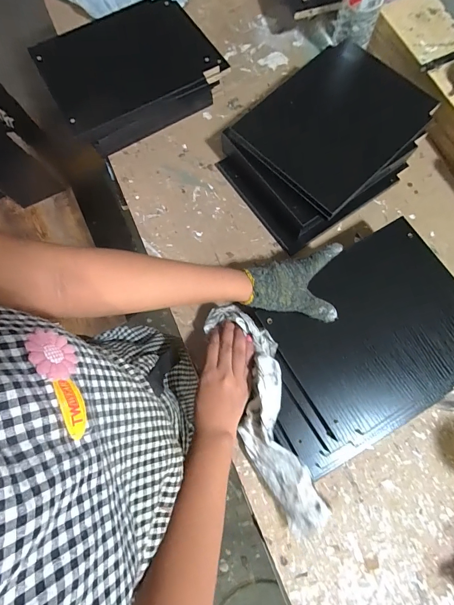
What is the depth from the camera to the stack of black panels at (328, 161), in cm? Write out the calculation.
Edge pixels: (249, 208), (408, 80)
Real size parallel to the image plane: about 35.5 cm
Size in the image = sqrt((408 - 249)^2 + (208 - 80)^2) = 204 px
Focal length: about 320 px
Depth = focal length * real size / size in the image = 320 * 35.5 / 204 = 55.7 cm
